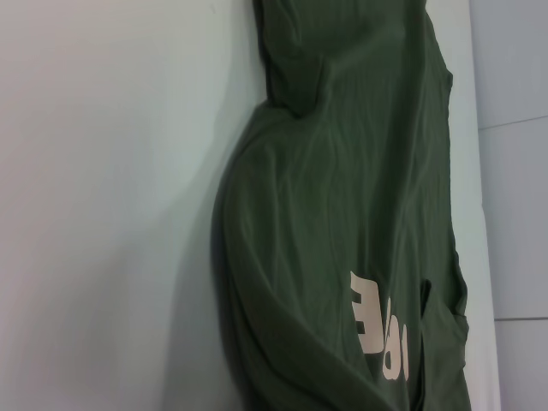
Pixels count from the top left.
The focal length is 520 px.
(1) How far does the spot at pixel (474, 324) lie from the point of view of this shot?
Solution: 72.9 cm
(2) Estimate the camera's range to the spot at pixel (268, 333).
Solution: 22.3 cm
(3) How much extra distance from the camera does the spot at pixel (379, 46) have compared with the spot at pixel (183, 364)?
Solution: 27.2 cm
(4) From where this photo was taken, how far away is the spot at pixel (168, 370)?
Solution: 19.1 cm
